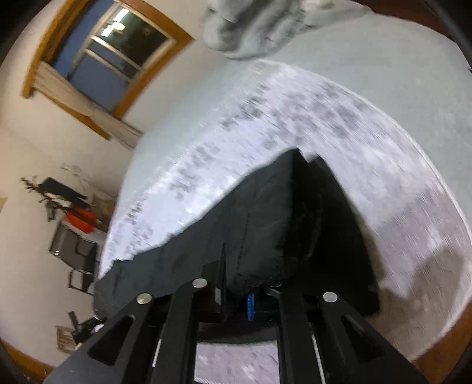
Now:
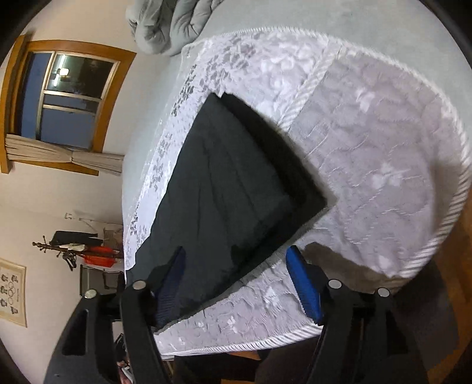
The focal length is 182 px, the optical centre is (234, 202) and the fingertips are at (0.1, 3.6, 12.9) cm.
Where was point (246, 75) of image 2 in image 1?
[344, 148]
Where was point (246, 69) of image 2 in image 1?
[345, 142]
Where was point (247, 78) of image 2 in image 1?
[345, 153]
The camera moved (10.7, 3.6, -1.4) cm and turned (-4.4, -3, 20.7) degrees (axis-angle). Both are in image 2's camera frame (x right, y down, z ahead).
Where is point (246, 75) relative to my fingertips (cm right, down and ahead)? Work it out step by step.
In image 1: (344, 148)
Lens distortion: too large to triangulate
Depth by eye ≈ 21.0 cm
Right of the camera ≈ 1.6 cm
Down from the camera ≈ -17.8 cm
From the fingertips = (right, down, depth) − fingertips = (1.6, -17.8, 21.0) − (0.1, 3.6, 12.9) = (1.5, -21.4, 8.1) cm
Between the fingers? no
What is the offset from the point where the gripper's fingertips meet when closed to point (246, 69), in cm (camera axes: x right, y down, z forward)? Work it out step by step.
In image 1: (345, 142)
Lens distortion: too large to triangulate
Depth by eye ≈ 21.1 cm
Right of the camera ≈ 1.7 cm
Down from the camera ≈ -19.1 cm
From the fingertips = (right, down, depth) − fingertips = (1.7, -19.1, 21.1) − (0.1, 3.6, 12.9) = (1.6, -22.7, 8.2) cm
Between the fingers? no
